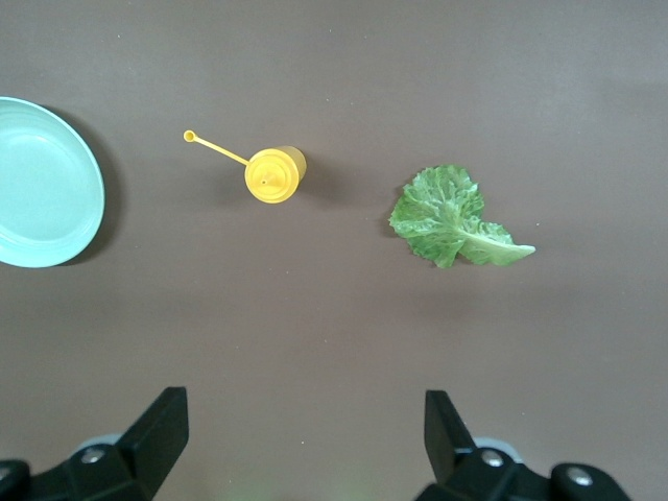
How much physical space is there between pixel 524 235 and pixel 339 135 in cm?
26.7

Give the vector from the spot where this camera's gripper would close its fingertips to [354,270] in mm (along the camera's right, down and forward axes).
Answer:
(34, -36, 363)

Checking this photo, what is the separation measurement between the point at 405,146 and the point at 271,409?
0.408 metres

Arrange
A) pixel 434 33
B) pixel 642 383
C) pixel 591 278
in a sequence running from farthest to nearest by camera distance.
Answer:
pixel 642 383, pixel 591 278, pixel 434 33

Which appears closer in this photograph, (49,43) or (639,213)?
(49,43)

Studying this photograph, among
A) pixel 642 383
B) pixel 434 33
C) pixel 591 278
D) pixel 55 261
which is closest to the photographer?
pixel 434 33

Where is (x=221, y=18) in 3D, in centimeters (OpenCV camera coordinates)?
(-12.8, -26.1, 44.6)

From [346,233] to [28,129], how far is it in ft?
1.290

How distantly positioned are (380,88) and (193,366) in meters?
0.442

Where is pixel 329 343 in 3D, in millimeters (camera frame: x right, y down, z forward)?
(-10, 126, 555)

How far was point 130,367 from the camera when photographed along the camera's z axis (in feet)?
1.848

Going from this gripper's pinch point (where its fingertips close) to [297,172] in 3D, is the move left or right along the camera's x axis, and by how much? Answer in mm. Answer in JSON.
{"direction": "left", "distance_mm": 26}

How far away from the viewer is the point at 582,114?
0.475 meters

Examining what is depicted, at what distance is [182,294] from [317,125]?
0.922ft

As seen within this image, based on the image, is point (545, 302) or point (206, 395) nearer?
point (545, 302)

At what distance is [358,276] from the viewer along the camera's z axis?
529 millimetres

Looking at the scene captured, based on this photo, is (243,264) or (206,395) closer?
(243,264)

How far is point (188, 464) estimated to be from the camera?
23.96 inches

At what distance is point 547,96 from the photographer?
47.0 cm

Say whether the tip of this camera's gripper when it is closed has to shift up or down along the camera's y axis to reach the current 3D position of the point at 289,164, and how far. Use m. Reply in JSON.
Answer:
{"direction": "up", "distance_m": 0.136}

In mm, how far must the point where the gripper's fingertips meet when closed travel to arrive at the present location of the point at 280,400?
448

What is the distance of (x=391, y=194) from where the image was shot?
19.70 inches

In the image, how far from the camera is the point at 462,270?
1.733 ft

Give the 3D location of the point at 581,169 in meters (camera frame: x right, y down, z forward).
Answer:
(0.302, -0.102, 0.493)

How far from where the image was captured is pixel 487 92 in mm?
468

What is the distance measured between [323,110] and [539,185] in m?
0.281

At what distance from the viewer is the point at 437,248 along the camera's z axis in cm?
51.0
